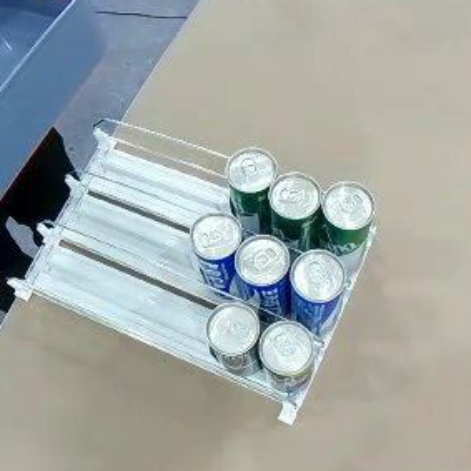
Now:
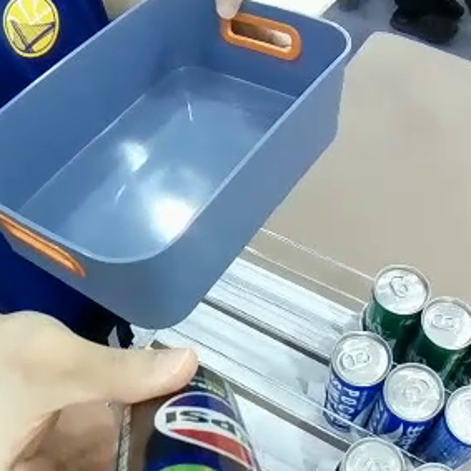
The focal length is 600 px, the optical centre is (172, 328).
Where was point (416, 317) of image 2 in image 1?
[265, 193]
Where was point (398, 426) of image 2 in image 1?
[254, 291]
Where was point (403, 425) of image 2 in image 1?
[256, 289]
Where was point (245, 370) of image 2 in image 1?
[135, 254]
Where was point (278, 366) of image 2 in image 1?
[168, 247]
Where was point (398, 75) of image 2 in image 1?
out of view
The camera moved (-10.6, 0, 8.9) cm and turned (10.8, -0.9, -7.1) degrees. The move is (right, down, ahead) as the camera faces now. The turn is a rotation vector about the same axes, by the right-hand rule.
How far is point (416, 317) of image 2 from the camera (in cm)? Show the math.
In image 1: (265, 193)
Lens distortion: too large to triangulate
Depth ≈ 50.3 cm
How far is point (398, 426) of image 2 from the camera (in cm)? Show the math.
In image 1: (254, 291)
Lens distortion: too large to triangulate
Depth ≈ 47.3 cm
